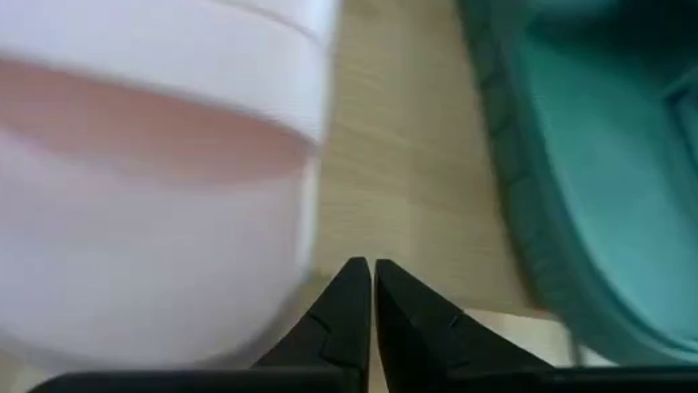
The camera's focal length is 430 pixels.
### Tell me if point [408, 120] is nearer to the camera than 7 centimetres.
nope

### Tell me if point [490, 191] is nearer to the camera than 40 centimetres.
yep

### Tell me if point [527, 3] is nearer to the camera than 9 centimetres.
nope

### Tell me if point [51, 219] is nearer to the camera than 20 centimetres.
yep

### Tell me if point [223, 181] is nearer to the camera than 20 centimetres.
yep

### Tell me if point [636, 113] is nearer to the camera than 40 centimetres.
yep

